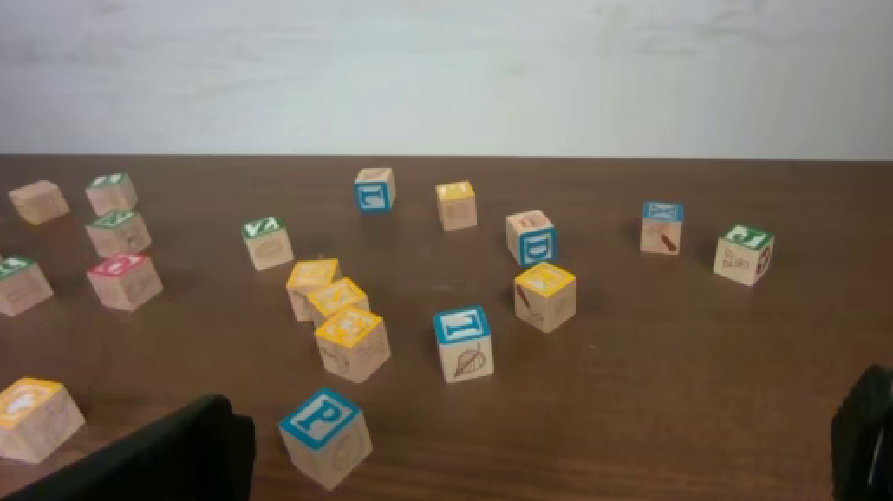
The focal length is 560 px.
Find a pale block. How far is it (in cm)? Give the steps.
Pixel: (30, 416)
Edge pixels: (7, 390), (52, 452)
Size in pixels = sqrt((52 - 7)^2 + (452 - 390)^2) = 77 px
True size ≈ 4.1 cm
Distance = focal length * true size / size in pixels = 560 * 4.1 / 77 = 29.8 cm
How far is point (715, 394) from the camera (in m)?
0.32
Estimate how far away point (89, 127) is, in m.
0.69
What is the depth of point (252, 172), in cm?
63.1
